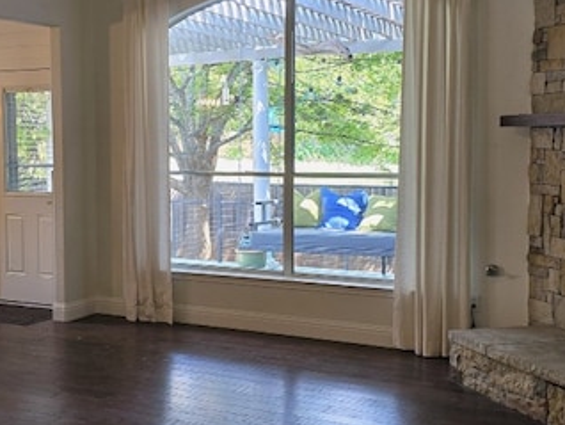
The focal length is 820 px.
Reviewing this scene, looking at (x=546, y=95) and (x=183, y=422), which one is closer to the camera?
(x=183, y=422)

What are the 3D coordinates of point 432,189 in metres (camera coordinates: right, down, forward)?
(0.97, -0.15, 5.51)

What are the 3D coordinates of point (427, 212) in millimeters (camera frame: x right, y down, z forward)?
(936, -3, 5521)

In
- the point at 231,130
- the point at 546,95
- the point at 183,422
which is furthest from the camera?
the point at 231,130

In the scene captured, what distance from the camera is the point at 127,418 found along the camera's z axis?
4223mm

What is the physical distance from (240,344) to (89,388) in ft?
4.61

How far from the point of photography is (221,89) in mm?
6306

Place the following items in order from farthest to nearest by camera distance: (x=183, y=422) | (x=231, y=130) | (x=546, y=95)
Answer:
(x=231, y=130) → (x=546, y=95) → (x=183, y=422)

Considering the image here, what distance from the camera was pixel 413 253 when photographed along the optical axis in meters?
5.62

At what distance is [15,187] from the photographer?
7.07 metres

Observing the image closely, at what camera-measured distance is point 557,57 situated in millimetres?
5196

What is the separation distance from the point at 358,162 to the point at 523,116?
1.20 m

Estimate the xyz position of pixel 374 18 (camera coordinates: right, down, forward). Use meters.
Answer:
(0.64, -1.36, 5.83)

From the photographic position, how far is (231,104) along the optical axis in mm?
6301

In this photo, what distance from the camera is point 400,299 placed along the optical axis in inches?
224

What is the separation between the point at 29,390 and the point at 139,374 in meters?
0.70

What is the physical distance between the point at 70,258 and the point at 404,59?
305 cm

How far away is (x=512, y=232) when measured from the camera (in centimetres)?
551

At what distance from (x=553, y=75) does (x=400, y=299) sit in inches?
68.1

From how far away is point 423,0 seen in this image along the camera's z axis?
17.9 ft

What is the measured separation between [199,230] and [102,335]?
1.14m

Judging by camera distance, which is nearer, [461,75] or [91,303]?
[461,75]
